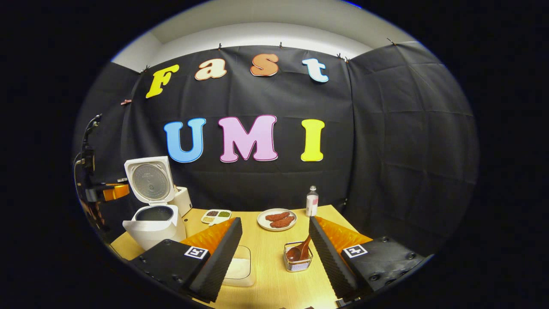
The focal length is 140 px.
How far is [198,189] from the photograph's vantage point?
79.3 centimetres

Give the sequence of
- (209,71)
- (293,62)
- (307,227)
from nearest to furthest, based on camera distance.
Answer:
(307,227)
(209,71)
(293,62)

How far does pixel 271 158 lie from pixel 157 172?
644mm

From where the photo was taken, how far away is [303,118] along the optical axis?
2.864ft

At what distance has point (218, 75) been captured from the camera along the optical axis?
720 millimetres

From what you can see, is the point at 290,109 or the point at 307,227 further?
the point at 290,109

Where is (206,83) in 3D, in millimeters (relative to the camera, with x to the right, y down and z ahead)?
(-464, -571, 713)

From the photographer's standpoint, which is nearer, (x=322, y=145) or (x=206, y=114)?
(x=206, y=114)

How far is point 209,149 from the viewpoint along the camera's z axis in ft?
2.558

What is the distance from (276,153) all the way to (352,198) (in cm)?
71.3

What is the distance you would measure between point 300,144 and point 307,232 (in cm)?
59.1

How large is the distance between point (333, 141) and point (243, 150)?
0.627 m

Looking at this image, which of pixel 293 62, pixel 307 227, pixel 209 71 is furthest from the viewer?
pixel 293 62

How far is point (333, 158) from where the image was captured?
3.059 ft

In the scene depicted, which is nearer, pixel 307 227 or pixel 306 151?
pixel 307 227

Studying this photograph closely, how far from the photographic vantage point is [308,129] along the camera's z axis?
2.874ft

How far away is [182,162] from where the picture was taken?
29.48 inches

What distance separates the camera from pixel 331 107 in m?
0.915

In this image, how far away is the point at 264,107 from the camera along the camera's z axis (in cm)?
81.3

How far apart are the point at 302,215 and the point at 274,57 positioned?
1.245 metres

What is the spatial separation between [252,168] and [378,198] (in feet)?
2.903

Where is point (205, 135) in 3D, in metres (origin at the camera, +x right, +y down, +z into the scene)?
(-0.432, -0.157, 0.764)

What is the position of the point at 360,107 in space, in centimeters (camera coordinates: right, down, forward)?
(69.7, -46.9, 89.5)
